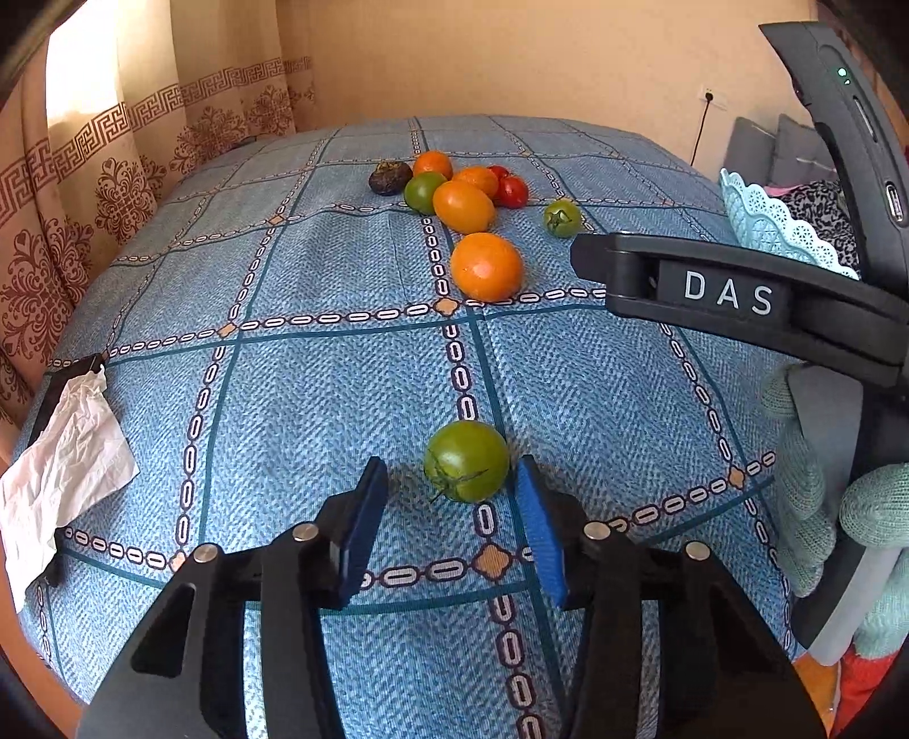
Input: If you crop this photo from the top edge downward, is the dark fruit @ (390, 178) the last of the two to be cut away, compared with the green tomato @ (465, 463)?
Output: no
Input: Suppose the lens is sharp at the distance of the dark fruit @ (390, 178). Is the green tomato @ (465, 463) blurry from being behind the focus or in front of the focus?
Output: in front of the focus
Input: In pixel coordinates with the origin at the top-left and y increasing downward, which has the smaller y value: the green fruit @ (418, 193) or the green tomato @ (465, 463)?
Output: the green fruit
